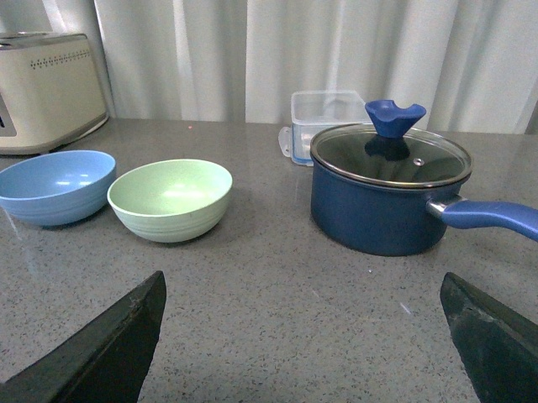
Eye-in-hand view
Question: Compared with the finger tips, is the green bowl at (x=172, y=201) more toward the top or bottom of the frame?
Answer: The green bowl at (x=172, y=201) is nearer the top of the frame than the finger tips.

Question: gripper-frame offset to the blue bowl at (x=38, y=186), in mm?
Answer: Move 305 mm to the left, 122 mm down and 302 mm forward.

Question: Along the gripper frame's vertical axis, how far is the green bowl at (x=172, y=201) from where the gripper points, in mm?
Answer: Move 136 mm down.

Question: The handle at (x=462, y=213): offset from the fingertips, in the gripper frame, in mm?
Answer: The fingertips will meet the handle at (x=462, y=213) after a gripper-frame move of 152 mm to the right, 75 mm down and 161 mm forward.

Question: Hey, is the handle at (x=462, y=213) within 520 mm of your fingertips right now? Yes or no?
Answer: Yes.

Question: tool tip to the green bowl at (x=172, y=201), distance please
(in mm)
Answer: It's 346 mm.

